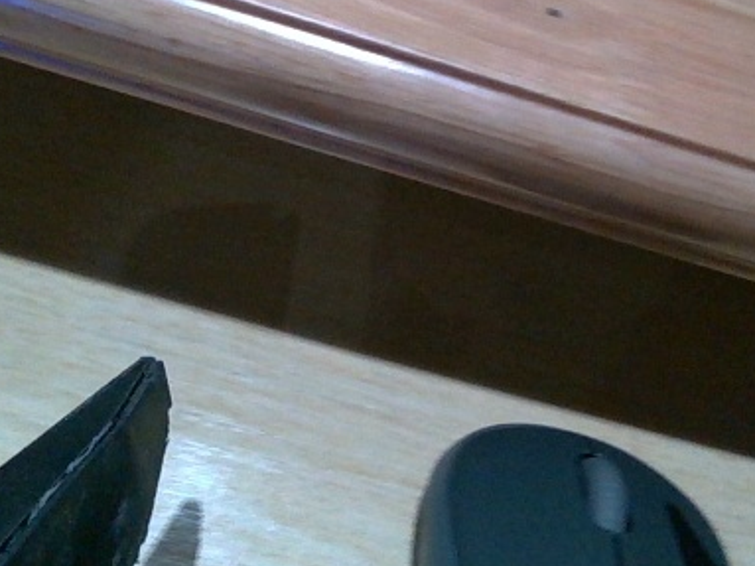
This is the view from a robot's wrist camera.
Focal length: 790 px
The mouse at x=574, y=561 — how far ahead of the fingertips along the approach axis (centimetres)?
around 0.8 cm
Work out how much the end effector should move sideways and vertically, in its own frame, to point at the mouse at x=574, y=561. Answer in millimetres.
right: 18 mm; down: 45 mm
